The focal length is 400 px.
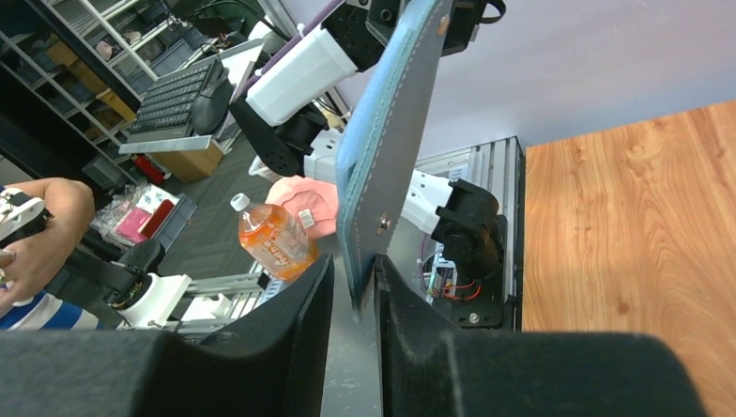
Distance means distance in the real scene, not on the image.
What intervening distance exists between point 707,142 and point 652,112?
12.7 centimetres

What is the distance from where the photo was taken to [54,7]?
3458mm

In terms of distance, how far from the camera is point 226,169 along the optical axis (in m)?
3.892

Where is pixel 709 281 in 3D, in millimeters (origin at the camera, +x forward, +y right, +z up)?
(437, 376, -80)

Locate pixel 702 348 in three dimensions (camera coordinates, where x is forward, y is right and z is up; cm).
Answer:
(39.9, 33.7, -14.1)

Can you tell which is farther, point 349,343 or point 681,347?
point 349,343

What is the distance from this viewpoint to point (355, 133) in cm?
12.6

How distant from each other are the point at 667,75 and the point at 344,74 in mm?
546

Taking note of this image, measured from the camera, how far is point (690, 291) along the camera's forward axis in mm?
440

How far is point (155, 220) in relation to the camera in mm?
3366

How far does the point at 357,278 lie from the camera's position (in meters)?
0.133

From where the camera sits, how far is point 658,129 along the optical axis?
0.619 metres

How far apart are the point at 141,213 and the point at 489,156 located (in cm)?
330.5

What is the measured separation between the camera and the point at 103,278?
0.898 metres

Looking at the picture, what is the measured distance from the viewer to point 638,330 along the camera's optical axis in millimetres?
439

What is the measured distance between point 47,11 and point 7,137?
1.160 m

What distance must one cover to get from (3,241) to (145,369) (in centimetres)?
99.0

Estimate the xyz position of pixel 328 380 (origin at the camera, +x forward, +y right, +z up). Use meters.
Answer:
(0.597, -0.059, -0.256)

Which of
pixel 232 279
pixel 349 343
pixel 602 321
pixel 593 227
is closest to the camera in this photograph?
pixel 602 321

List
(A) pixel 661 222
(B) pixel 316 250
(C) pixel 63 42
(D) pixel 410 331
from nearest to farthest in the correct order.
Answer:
1. (D) pixel 410 331
2. (A) pixel 661 222
3. (B) pixel 316 250
4. (C) pixel 63 42

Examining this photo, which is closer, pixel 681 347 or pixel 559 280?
pixel 681 347

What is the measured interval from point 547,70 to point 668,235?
1.064 feet

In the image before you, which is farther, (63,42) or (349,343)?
(63,42)
